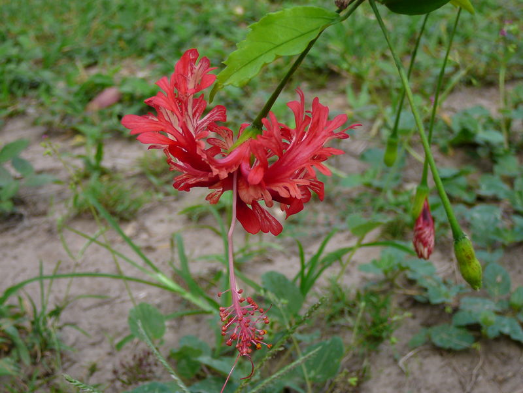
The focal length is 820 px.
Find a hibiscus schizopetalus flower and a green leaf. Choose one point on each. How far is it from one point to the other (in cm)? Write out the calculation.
Hibiscus schizopetalus flower: pixel (239, 167), depth ≈ 22.3 cm
Green leaf: pixel (274, 42), depth ≈ 23.7 cm
Difference in the image plane ≈ 3.8 cm
Depth difference = 23.7 − 22.3 = 1.4 cm
Total distance = √(difference in the image plane² + depth difference²) = √(3.8² + 1.4²) = 4.0 cm
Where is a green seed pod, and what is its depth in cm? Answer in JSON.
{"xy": [468, 262], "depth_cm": 23.8}
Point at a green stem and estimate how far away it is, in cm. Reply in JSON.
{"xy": [437, 93], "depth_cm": 26.8}
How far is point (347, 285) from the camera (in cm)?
35.6
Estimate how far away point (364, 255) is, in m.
0.374
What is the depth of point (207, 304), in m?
0.338
